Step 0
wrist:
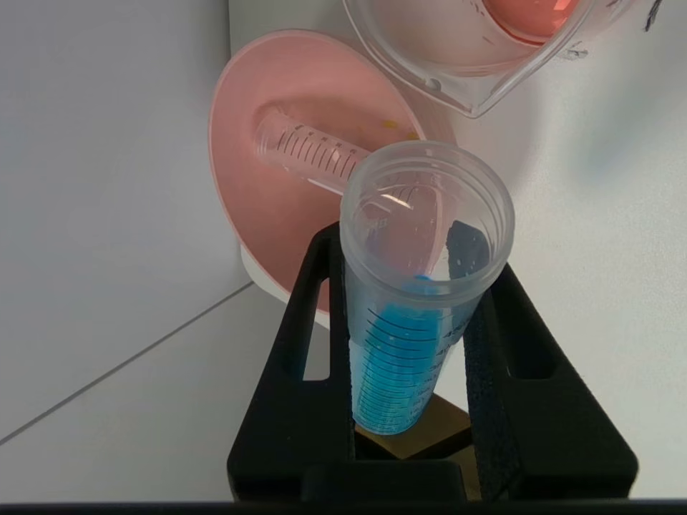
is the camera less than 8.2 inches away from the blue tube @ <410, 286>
Yes.
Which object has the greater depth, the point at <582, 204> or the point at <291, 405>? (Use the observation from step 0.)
The point at <582, 204>.
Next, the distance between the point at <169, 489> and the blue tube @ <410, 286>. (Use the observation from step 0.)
20.4 inches.
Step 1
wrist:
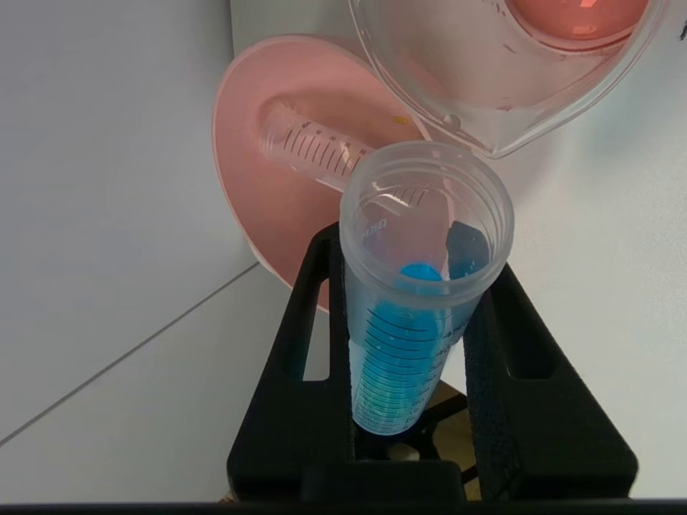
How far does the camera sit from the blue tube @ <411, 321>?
3.8 inches.
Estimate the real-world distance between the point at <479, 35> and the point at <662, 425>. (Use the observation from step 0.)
9.5 inches.
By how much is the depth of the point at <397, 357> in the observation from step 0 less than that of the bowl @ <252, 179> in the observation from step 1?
6.8 inches.
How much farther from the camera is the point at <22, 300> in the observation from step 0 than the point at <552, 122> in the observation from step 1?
6.7 inches.
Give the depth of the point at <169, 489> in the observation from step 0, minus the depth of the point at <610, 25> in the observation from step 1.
12.7 inches.
